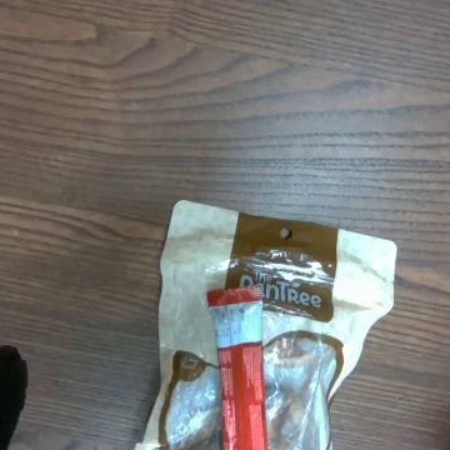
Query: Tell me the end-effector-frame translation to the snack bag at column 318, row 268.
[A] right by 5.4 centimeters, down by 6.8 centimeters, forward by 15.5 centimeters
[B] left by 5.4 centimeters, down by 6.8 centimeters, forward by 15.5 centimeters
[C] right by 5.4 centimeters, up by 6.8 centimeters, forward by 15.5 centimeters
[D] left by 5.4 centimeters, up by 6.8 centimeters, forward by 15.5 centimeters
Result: [A] right by 5.4 centimeters, down by 6.8 centimeters, forward by 15.5 centimeters
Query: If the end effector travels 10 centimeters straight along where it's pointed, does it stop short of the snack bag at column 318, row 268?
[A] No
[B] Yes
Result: [B] Yes
